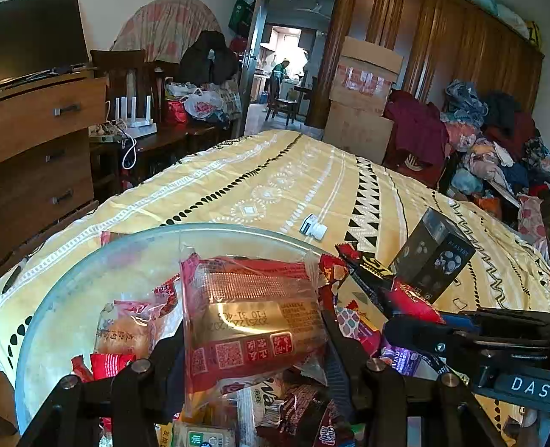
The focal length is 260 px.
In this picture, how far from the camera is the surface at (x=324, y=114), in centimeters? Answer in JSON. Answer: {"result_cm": 176.4}
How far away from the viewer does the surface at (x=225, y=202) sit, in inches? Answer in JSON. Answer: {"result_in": 22.6}
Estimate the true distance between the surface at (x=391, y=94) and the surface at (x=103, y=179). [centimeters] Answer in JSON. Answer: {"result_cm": 198.2}
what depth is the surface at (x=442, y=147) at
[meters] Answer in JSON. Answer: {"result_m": 1.415}
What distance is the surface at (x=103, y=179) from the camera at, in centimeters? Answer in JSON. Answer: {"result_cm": 109.1}
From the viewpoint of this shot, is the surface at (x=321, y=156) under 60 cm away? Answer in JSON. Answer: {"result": false}
